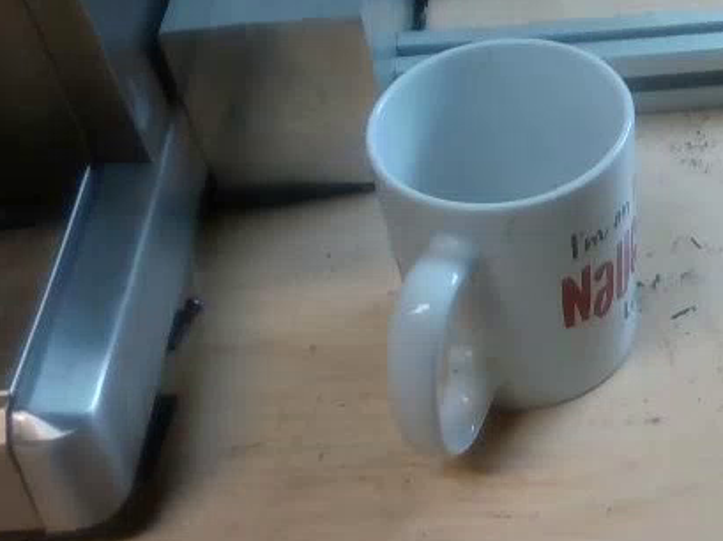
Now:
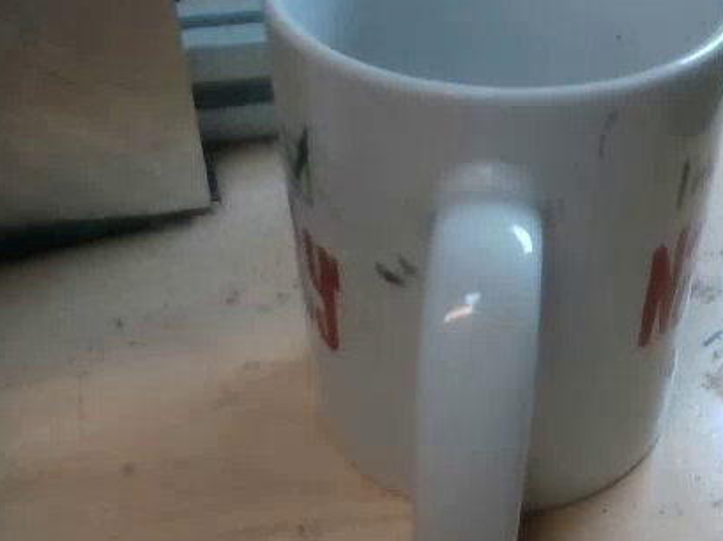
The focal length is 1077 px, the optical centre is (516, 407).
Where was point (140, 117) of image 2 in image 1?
[355, 127]
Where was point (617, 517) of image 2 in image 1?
[565, 421]
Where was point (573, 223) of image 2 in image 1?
[503, 265]
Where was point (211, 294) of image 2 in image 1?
[384, 242]
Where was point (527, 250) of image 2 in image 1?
[453, 286]
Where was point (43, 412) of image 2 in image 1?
[277, 307]
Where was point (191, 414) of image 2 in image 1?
[352, 320]
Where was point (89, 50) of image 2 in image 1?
[324, 90]
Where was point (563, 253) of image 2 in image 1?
[499, 279]
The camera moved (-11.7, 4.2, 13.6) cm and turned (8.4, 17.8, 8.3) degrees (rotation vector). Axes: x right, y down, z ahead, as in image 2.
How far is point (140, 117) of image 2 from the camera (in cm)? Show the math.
Match in image 1: (355, 127)
Lens distortion: small
Without the rotation = (355, 127) rotated by (-8.4, -17.8, -8.3) degrees = (-38, 324)
Parallax in y = 324 − 117 = 207 px
Pixels from centre = 324 − 407 = -83 px
Depth = (focal length × move down − pixels from centre × move ahead) ÷ parallax = (1077 × 4.2 − (-83) × 13.6) ÷ 207 = (4523.4 − (-1128.8)) ÷ 207 = 5652.2 ÷ 207 = 27.3 cm
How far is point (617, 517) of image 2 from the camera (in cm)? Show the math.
Match in image 1: (565, 421)
Lens distortion: small
Without the rotation = (565, 421) rotated by (-8.4, -17.8, -8.3) degrees = (236, 602)
Parallax in x = 236 − 617 = -381 px
Pixels from centre = 236 − 516 = -280 px
Depth = (focal length × move right − pixels from centre × move ahead) ÷ parallax = (1077 × (-11.7) − (-280) × 13.6) ÷ (-381) = (-12600.9 − (-3808)) ÷ (-381) = -8792.9 ÷ (-381) = 23.1 cm
